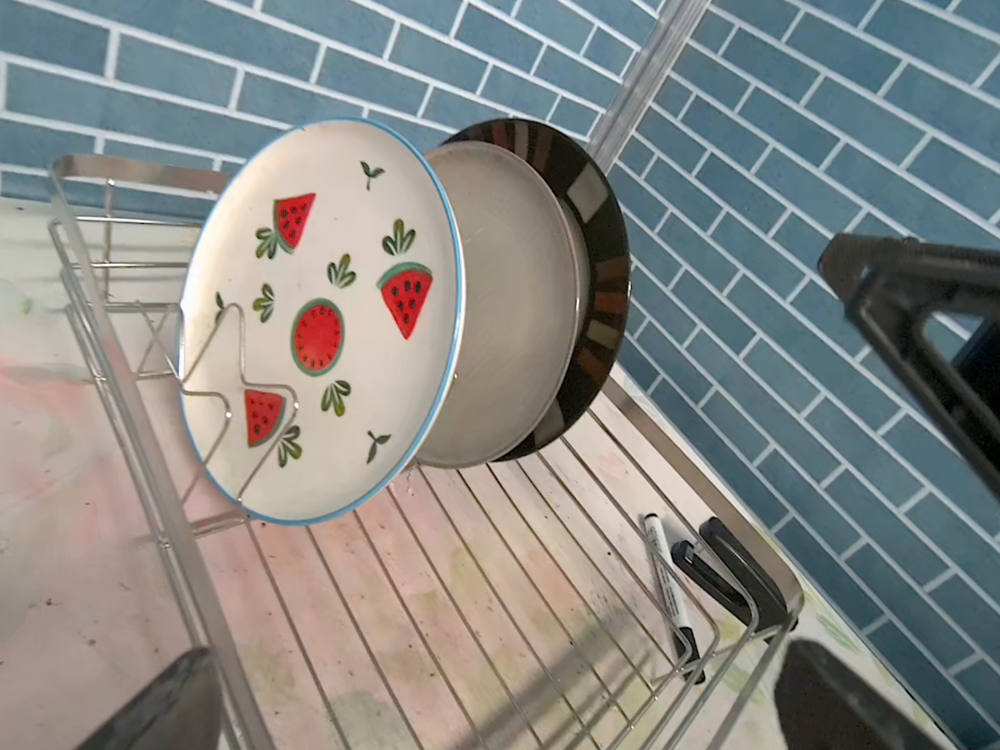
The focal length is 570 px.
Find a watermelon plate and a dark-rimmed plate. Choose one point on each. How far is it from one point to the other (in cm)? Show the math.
Watermelon plate: pixel (322, 319), depth ≈ 31.7 cm
Dark-rimmed plate: pixel (605, 241), depth ≈ 34.7 cm
Difference in the image plane ≈ 16.9 cm
Depth difference = 34.7 − 31.7 = 3.0 cm
Total distance = √(difference in the image plane² + depth difference²) = √(16.9² + 3.0²) = 17.2 cm
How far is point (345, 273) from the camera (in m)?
0.313
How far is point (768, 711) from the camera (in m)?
0.425
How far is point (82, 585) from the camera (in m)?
0.271
